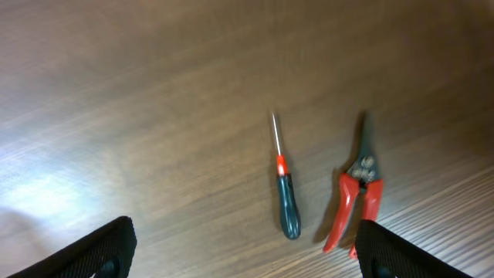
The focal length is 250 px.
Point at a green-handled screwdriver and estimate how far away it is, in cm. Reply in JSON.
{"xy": [289, 211], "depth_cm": 29.0}
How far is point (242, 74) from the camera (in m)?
0.298
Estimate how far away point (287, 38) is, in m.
0.300
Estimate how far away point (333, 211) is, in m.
0.308
